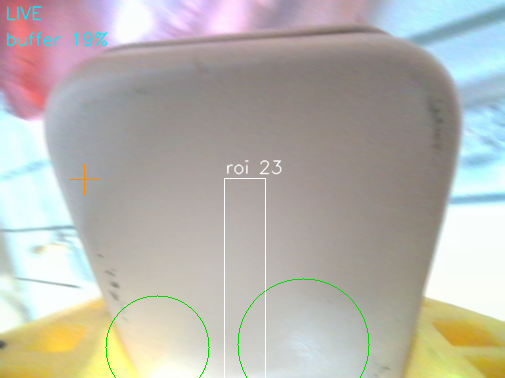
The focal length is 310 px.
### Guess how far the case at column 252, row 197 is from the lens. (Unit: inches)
2.1 inches.

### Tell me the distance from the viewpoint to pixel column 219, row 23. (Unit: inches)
9.3 inches.

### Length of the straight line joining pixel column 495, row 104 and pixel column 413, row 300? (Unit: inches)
6.2 inches.

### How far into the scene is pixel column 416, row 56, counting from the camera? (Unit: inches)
1.8 inches.

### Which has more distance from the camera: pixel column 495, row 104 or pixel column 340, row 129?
Pixel column 495, row 104.

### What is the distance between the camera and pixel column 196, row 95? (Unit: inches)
1.8 inches.

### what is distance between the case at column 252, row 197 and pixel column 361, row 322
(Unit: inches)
1.4 inches.

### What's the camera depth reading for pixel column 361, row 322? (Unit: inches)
2.5 inches.

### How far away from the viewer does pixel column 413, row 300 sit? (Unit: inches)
2.4 inches.

